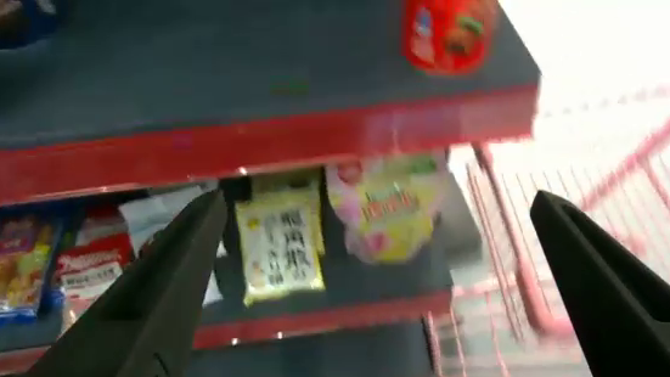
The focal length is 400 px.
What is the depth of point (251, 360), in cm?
100.7
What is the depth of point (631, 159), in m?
0.726
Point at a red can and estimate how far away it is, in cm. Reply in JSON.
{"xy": [449, 22], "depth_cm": 27.8}
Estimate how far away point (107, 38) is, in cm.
35.0
